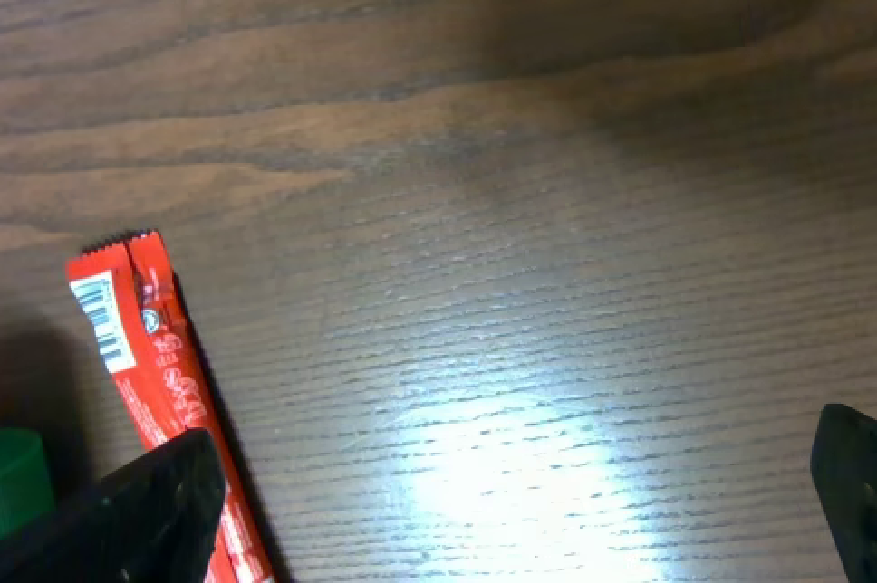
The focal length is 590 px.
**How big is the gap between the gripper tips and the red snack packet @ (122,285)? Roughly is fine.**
Approx. 6 inches

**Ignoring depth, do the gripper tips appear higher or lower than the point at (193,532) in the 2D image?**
Higher

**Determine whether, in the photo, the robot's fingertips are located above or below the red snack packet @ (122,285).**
Below

